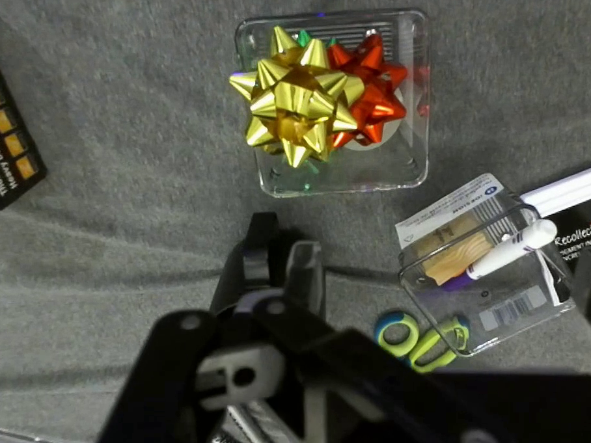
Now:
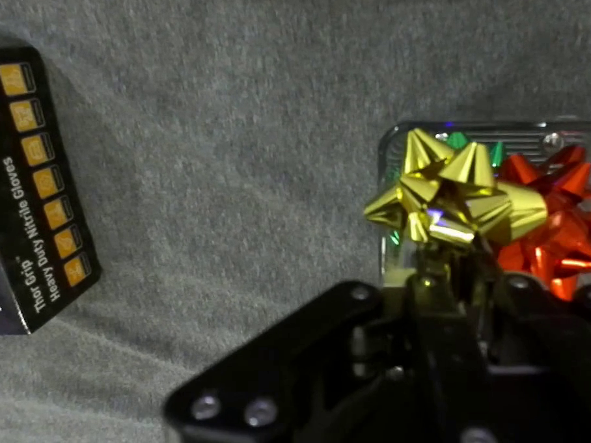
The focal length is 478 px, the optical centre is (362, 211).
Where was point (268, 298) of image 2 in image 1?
[184, 178]
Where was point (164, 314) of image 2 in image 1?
[104, 200]
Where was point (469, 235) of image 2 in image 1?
moved
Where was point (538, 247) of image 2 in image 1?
[355, 106]
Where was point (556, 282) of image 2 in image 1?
[369, 127]
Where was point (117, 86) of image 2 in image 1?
[36, 14]
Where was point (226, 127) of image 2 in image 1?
[131, 41]
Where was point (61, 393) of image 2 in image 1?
[28, 278]
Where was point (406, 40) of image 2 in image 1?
out of view
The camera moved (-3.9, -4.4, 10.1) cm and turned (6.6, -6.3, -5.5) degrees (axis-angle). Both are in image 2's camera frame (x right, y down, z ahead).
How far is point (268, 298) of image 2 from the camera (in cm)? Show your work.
In image 1: (184, 178)
Lens distortion: small
Corrected for the turn = (184, 178) rotated by (-6.6, 6.3, 5.5) degrees = (243, 219)
Disparity in y = 219 − 298 = -79 px
Pixels from centre = 219 − 211 = 8 px
Depth = (focal length × move down − pixels from centre × move ahead) / disparity = (478 × (-4.4) − 8 × 10.1) / (-79) = (-2103.2 − 80.8) / (-79) = -2184 / (-79) = 27.6 cm
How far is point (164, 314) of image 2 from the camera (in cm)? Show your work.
In image 1: (104, 200)
Lens distortion: small
Corrected for the turn = (104, 200) rotated by (-6.6, 6.3, 5.5) degrees = (168, 233)
Disparity in y = 233 − 314 = -81 px
Pixels from centre = 233 − 211 = 22 px
Depth = (focal length × move down − pixels from centre × move ahead) / disparity = (478 × (-4.4) − 22 × 10.1) / (-81) = (-2103.2 − 222.2) / (-81) = -2325.4 / (-81) = 28.7 cm
